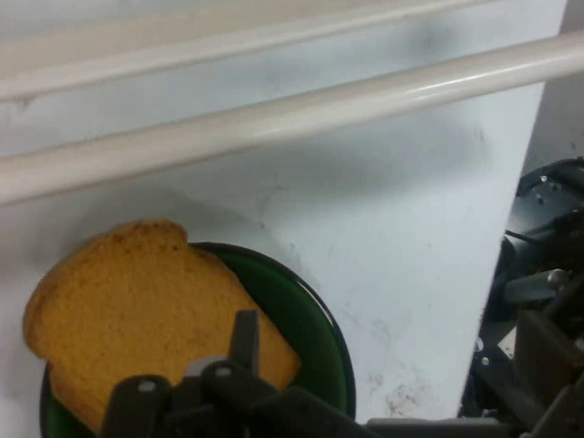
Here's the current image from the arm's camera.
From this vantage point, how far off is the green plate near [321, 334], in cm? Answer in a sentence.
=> The range from the camera to the green plate near [321, 334] is 31.8 cm.
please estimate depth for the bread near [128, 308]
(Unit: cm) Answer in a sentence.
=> In camera coordinates, the bread near [128, 308] has a depth of 27.6 cm.
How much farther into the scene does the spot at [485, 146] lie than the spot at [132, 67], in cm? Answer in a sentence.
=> The spot at [485, 146] is farther from the camera than the spot at [132, 67] by 16.5 cm.
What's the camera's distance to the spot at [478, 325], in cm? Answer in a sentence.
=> The spot at [478, 325] appears at a camera distance of 37.9 cm.
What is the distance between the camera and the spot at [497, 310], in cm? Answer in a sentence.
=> The spot at [497, 310] sits 72.4 cm from the camera.
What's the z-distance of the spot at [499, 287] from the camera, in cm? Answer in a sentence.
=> From where the picture was taken, the spot at [499, 287] is about 73.0 cm away.
